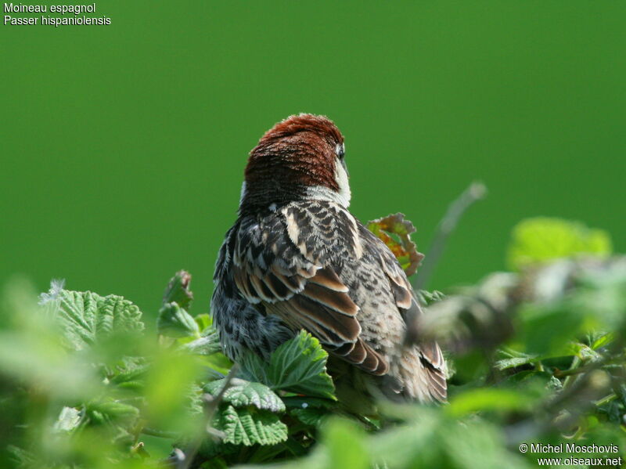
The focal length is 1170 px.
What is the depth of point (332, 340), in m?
0.315
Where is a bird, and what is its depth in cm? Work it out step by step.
Position in the image: (318, 271)
Edge pixels: (250, 151), (391, 398)
Span in pixels = √((391 - 250)² + (398 - 151)²) = 284 px
Real span ≈ 8.4 cm
Depth = focal length × real span / span in pixels = 1170 × 8.4 / 284 = 34.6 cm
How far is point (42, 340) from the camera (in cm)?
14.9
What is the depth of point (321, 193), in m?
0.398
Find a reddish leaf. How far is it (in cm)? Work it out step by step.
Position in the image: (398, 239)
Edge pixels: (383, 217), (416, 269)
Span in pixels = √((416 - 383)² + (269 - 217)²) = 62 px
Real span ≈ 1.6 cm
Depth = focal length × real span / span in pixels = 1170 × 1.6 / 62 = 30.2 cm
